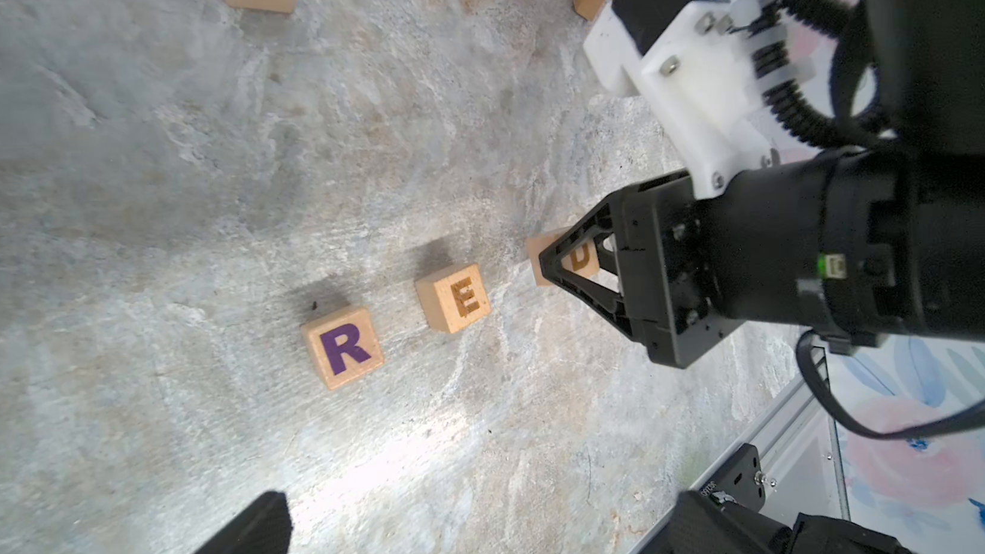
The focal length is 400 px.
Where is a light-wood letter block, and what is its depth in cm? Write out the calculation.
Position in the image: (453, 297)
Edges: (444, 269), (464, 327)
Apparent size = √((464 - 444)² + (327 - 269)²) = 61 px
True size ≈ 3.3 cm
Depth = focal length · true size / apparent size = 400 · 3.3 / 61 = 21.6 cm
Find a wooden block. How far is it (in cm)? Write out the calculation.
Position in the image: (342, 340)
Edges: (331, 314), (357, 378)
Apparent size = √((357 - 331)² + (378 - 314)²) = 69 px
True size ≈ 3.2 cm
Depth = focal length · true size / apparent size = 400 · 3.2 / 69 = 18.6 cm
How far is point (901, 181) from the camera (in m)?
0.11
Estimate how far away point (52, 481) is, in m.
0.17
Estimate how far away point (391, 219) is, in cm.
23.9
